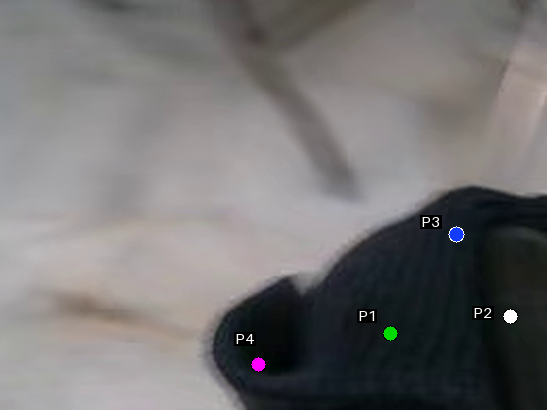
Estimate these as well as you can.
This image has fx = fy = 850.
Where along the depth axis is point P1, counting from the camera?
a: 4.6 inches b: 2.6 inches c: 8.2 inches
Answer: b
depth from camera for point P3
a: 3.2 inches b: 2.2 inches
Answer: a
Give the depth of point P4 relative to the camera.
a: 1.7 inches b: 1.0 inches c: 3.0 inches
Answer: c
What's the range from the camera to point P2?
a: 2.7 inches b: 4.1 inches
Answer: a
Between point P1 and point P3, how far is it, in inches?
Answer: 0.7 inches.
